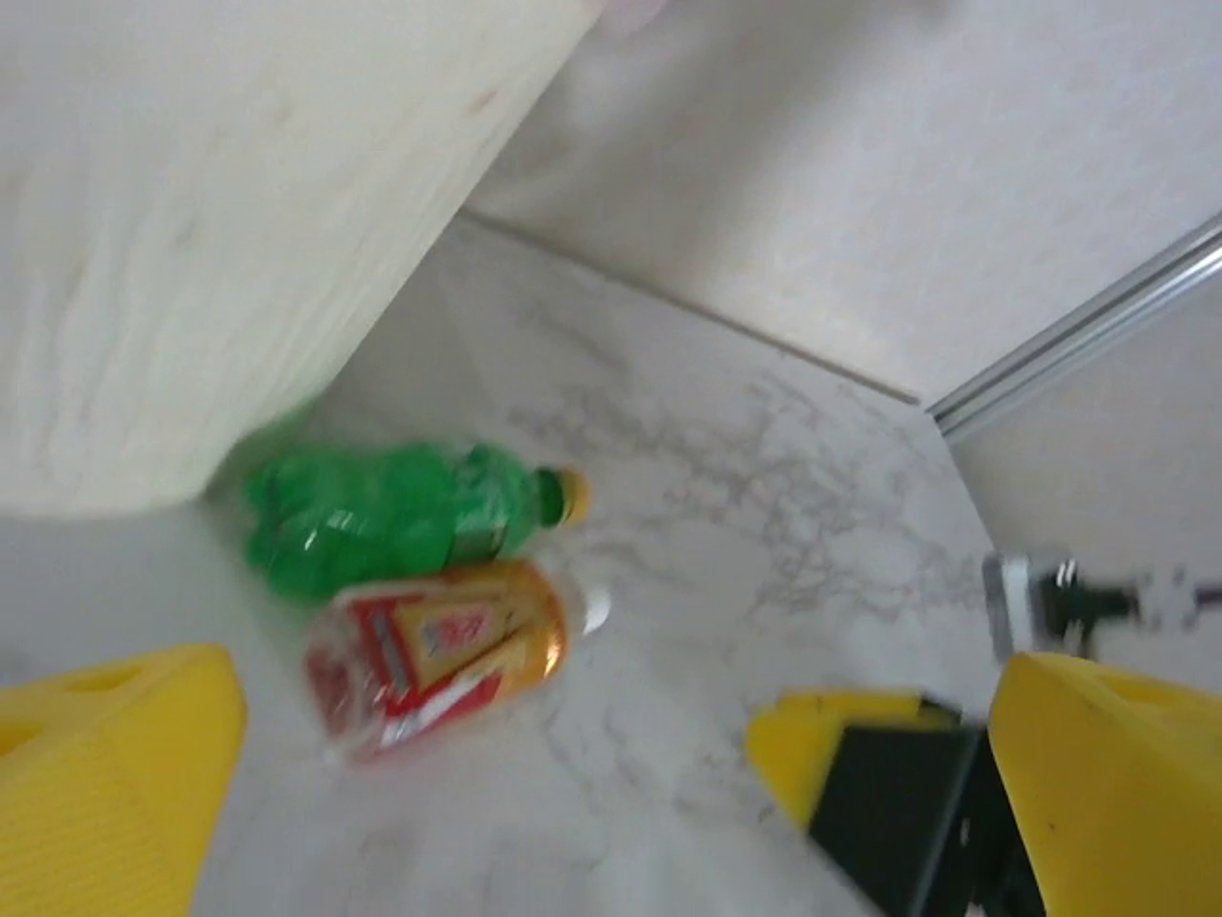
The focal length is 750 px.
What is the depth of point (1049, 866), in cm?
8.5
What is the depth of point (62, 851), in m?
0.067
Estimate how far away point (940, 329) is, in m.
0.738
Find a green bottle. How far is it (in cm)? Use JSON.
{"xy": [346, 514], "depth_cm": 28.3}
